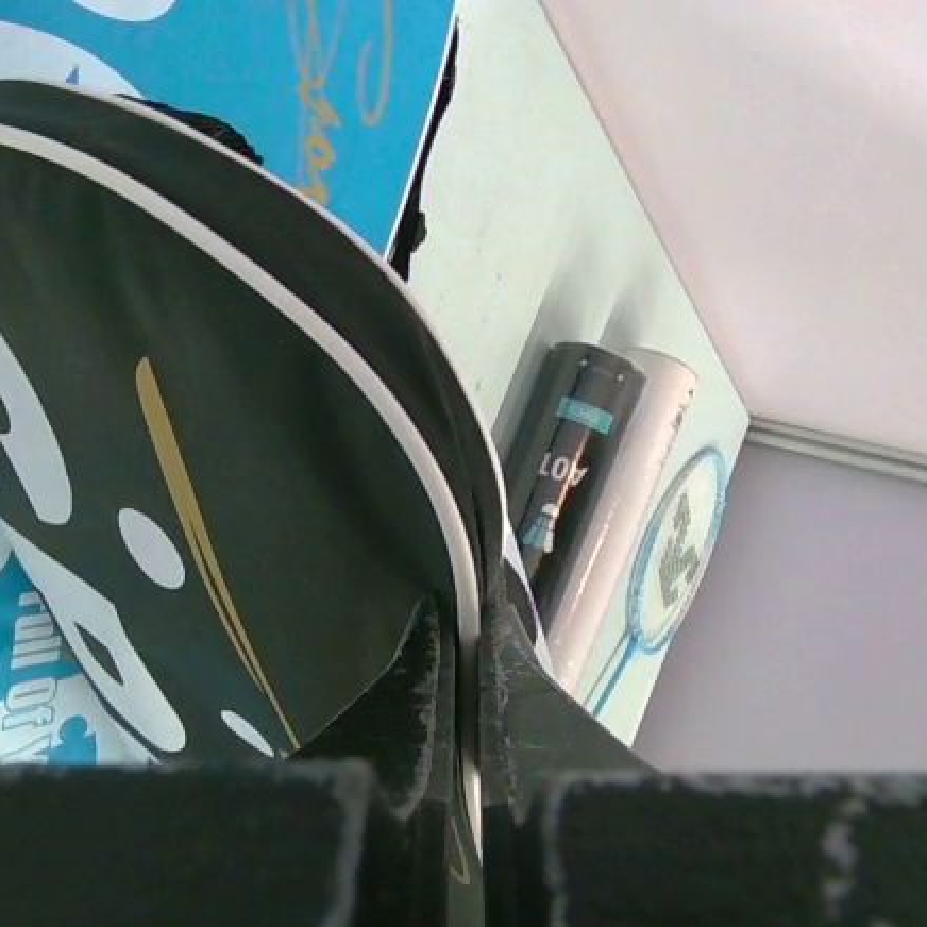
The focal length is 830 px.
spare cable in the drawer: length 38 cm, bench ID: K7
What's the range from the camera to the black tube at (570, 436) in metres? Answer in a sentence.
As far as I can tell, the black tube at (570, 436) is 0.526 metres from the camera.

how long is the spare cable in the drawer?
The spare cable is 38 cm long.

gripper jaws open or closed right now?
Closed, pinching something thin

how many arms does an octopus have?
An octopus has eight arms.

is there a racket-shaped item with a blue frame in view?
Yes, on the right

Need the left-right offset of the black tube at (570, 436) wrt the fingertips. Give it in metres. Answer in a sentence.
I need to move sideways to line up with the black tube at (570, 436), and the move is 0.059 metres to the right.

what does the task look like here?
It looks like picking up or moving a dark, curved-edge item with light piping.

